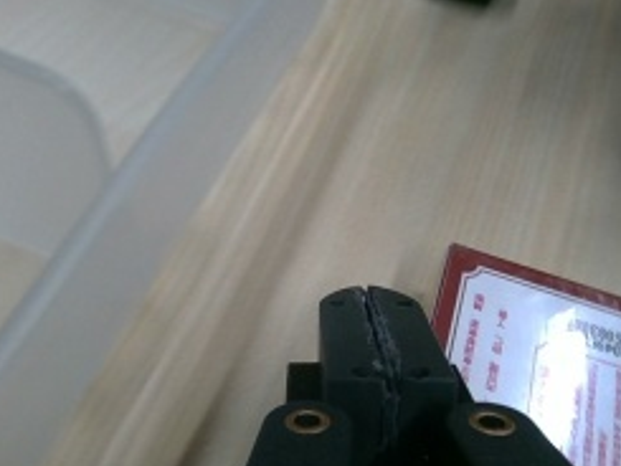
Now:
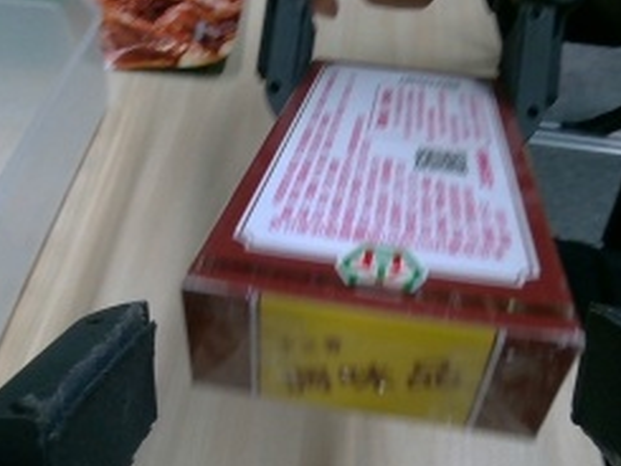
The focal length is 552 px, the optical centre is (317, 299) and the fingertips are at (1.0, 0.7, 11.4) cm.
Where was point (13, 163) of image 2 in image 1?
[169, 114]
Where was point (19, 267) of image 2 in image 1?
[140, 283]
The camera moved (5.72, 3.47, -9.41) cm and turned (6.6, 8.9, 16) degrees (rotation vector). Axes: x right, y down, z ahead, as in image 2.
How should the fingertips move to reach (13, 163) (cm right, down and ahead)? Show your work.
Match in image 1: (169, 114)
Lens distortion: small
With the camera's turn undone = (169, 114) rotated by (-6.6, -8.9, -16) degrees = (40, 234)
Parallax in y = 234 - 163 = 71 px
Pixels from centre = 234 - 299 = -65 px
Depth = (focal length × move down - pixels from centre × move ahead) / parallax = (552 × 3.47 - (-65) × (-9.41)) / 71 = (1915.44 - 611.65) / 71 = 1303.79 / 71 = 18.4 cm
Right of the camera = (x - centre x) × depth / focal length = (13 - 317) × 18.4 / 552 = -10.1 cm
Down from the camera = (y - centre y) × depth / focal length = (163 - 299) × 18.4 / 552 = -4.5 cm
Offset = (right, down, depth) - fingertips = (-10.1, -4.5, 18.4) - (1.0, 0.7, 11.4) = (-11.1, -5.2, 7.0) cm
Between the fingers? no
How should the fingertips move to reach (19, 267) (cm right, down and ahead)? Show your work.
Match in image 1: (140, 283)
Lens distortion: small
With the camera's turn undone = (140, 283) rotated by (-6.6, -8.9, -16) degrees = (51, 413)
Parallax in y = 413 - 267 = 146 px
Pixels from centre = 413 - 299 = 114 px
Depth = (focal length × move down - pixels from centre × move ahead) / parallax = (552 × 3.47 - 114 × (-9.41)) / 146 = (1915.44 - (-1072.74)) / 146 = 2988.18 / 146 = 20.5 cm
Right of the camera = (x - centre x) × depth / focal length = (19 - 317) × 20.5 / 552 = -11.1 cm
Down from the camera = (y - centre y) × depth / focal length = (267 - 299) × 20.5 / 552 = -1.2 cm
Offset = (right, down, depth) - fingertips = (-11.1, -1.2, 20.5) - (1.0, 0.7, 11.4) = (-12.1, -1.9, 9.1) cm
Between the fingers? no
